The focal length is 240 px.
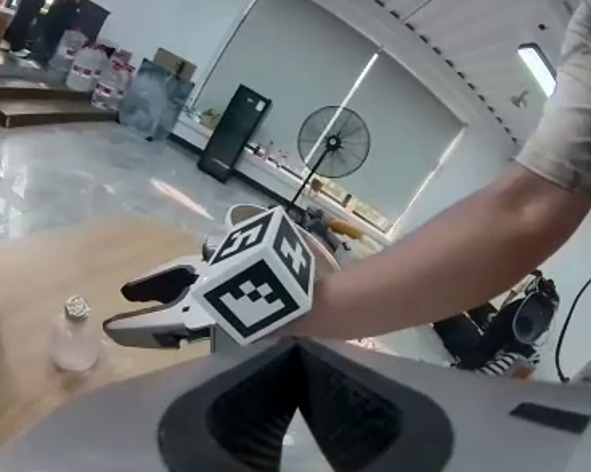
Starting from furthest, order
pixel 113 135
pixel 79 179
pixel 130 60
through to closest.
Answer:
pixel 130 60 → pixel 113 135 → pixel 79 179

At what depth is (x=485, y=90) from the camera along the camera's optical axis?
251.8 centimetres

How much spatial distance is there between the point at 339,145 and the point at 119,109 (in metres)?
2.671

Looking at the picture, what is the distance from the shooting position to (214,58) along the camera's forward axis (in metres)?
2.636

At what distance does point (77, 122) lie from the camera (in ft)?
5.707

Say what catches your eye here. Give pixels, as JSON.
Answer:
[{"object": "container", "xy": [76, 336]}]

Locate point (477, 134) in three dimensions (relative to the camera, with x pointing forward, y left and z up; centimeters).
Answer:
(318.6, -297.6, 160.8)

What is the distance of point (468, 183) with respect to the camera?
140.99 inches

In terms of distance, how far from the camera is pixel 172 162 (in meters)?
2.383

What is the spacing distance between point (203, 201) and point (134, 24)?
115.84 inches

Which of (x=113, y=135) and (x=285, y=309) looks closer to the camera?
(x=285, y=309)

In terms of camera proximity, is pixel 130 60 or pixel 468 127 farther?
pixel 468 127

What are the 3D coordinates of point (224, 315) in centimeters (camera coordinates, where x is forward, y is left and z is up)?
(17.1, 5.2, -5.9)

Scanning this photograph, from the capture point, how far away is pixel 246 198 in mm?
2793

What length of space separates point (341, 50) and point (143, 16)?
9.253 ft

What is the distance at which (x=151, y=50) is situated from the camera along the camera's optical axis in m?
2.469

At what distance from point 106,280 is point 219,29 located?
3541 millimetres

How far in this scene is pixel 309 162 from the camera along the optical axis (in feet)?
9.176
